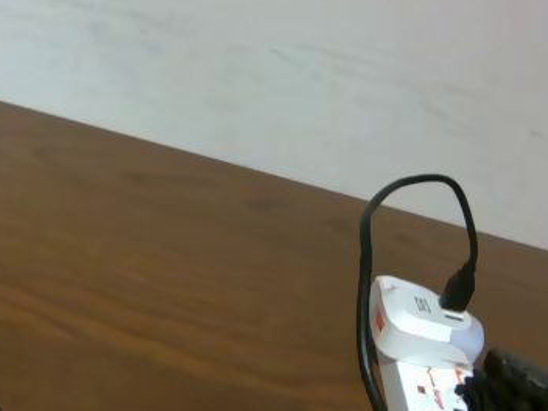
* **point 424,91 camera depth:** 0.584 m
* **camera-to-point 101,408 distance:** 0.271 m
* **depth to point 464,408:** 0.321 m
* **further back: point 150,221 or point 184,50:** point 184,50
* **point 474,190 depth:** 0.635 m
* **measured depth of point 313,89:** 0.586 m
